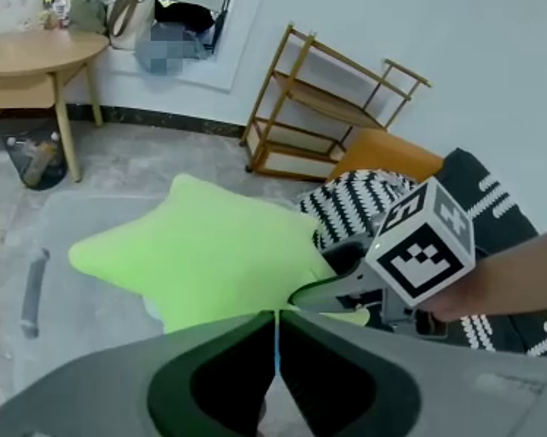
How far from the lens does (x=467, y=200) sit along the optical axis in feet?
2.579

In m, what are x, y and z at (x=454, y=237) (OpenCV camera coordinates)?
(0.123, 0.014, 0.125)

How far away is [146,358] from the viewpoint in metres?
0.060

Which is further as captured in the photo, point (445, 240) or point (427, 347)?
point (445, 240)

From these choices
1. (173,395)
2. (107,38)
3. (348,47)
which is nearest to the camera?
(173,395)

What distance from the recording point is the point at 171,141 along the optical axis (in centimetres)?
100.4

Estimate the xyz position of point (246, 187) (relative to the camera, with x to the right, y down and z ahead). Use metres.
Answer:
(-0.127, -0.143, 1.015)

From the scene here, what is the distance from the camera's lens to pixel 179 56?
2.571ft

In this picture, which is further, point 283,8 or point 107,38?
point 283,8

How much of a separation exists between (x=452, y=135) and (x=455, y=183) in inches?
11.39

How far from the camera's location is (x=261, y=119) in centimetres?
111.1

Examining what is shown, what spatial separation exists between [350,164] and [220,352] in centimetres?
74.7

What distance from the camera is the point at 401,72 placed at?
3.291 feet

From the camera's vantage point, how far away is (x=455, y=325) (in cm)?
44.7

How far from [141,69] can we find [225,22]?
42.1cm

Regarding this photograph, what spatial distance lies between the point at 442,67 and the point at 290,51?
0.870 m

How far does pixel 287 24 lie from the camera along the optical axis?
2.551 feet

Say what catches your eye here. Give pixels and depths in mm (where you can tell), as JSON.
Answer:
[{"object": "pillow", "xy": [204, 257]}, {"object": "wooden shelf", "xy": [328, 110], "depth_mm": 881}]
